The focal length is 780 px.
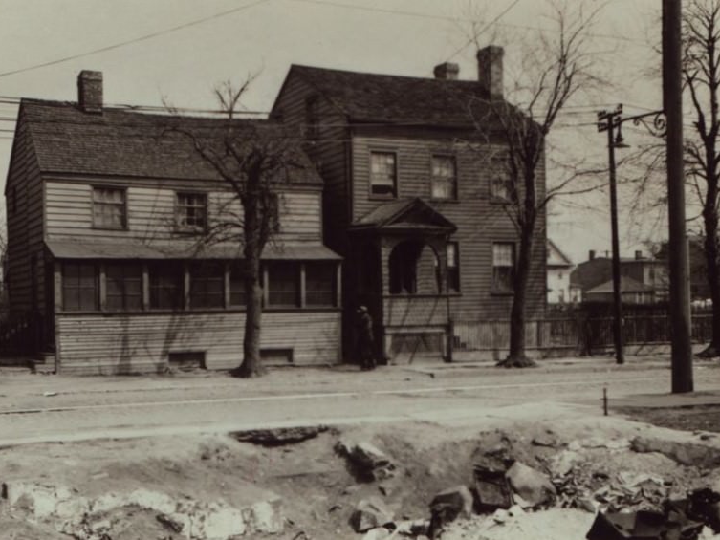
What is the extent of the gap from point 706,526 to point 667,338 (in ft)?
68.2

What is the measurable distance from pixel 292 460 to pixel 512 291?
19646 millimetres

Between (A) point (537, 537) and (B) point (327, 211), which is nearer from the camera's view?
(A) point (537, 537)

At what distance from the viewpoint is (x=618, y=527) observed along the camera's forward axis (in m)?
8.72

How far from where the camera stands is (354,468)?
10.6 meters

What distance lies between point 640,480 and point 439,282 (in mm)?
16599

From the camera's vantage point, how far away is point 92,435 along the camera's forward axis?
1082 centimetres

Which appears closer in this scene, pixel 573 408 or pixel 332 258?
pixel 573 408

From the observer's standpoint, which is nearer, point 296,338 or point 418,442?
point 418,442

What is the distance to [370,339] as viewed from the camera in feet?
75.5

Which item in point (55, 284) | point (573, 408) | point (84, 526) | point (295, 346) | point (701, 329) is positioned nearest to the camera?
point (84, 526)

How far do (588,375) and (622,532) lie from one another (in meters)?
13.3

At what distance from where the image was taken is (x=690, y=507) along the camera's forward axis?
9538 millimetres

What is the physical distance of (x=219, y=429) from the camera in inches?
440

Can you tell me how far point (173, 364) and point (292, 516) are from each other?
14389 millimetres

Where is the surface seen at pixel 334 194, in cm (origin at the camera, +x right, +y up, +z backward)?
(-92, 270, -2797)

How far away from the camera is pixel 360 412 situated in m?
13.5

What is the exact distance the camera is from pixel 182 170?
2446cm

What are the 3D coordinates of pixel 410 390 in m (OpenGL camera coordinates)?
(1.12, -2.66, -17.38)

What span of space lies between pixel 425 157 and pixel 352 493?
19102mm

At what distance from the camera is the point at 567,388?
17.8m

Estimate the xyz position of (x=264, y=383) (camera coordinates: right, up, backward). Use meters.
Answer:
(-2.31, -2.75, -18.89)

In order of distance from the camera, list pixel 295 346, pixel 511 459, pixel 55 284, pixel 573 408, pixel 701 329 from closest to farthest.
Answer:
1. pixel 511 459
2. pixel 573 408
3. pixel 55 284
4. pixel 295 346
5. pixel 701 329
